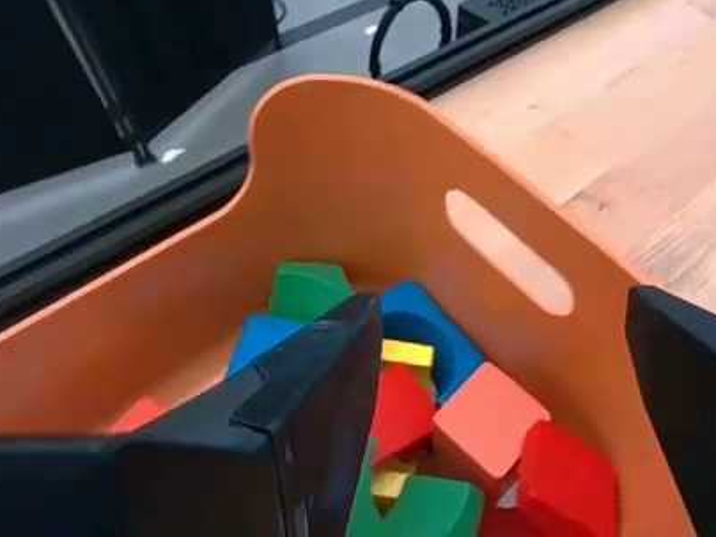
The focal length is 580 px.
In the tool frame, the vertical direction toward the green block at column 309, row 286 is down.
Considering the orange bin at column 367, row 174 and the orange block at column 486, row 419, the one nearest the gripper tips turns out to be the orange block.
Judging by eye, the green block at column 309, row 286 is 0.242 m from the camera.
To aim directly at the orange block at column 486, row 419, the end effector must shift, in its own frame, down.
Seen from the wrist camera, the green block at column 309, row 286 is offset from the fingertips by 0.068 m to the left.
